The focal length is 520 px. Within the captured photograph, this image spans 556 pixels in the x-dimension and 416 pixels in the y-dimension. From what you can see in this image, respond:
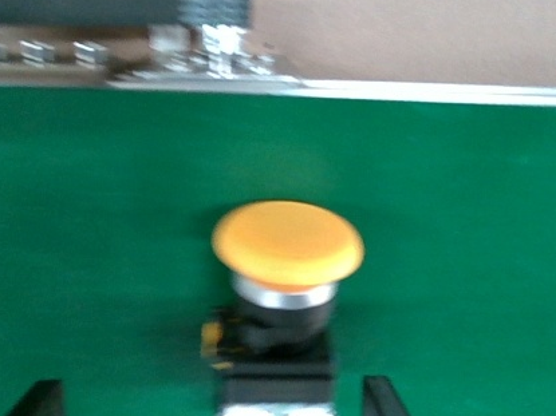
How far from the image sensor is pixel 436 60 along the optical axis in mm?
219

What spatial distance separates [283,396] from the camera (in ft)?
0.523

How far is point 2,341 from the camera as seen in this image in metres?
0.171

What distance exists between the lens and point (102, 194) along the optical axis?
154mm

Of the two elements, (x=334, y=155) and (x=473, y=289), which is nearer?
(x=334, y=155)

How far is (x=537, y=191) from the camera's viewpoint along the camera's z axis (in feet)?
0.545

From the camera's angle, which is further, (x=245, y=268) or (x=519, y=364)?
(x=519, y=364)

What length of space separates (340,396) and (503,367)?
59 millimetres

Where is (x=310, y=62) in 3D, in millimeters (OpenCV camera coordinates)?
(13, -60, 213)

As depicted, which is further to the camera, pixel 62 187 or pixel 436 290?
pixel 436 290

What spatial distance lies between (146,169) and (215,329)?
5.7 cm

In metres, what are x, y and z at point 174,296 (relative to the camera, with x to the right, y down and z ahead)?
(-0.034, 0.029, 0.169)

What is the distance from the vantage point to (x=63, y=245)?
6.26 inches

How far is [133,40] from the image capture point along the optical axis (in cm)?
19.8

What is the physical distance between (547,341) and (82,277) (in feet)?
0.532

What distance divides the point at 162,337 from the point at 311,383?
0.053m

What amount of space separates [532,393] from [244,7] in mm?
174

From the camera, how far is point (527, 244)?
0.173 metres

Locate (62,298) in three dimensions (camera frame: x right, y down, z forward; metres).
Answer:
(-0.071, 0.030, 0.166)

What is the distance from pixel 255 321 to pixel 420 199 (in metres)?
0.063

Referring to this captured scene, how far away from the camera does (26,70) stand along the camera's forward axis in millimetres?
141
